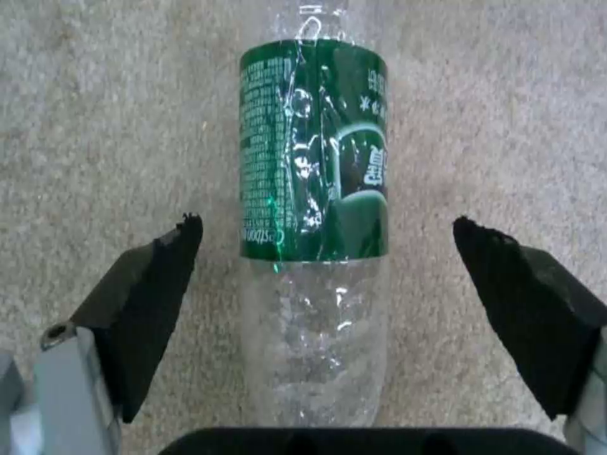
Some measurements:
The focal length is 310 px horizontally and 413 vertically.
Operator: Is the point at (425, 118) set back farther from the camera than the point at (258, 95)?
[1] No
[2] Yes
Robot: [2] Yes
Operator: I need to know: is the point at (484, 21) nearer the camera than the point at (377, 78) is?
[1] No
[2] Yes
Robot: [1] No
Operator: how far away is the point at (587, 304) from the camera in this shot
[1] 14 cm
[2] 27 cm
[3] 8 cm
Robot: [3] 8 cm
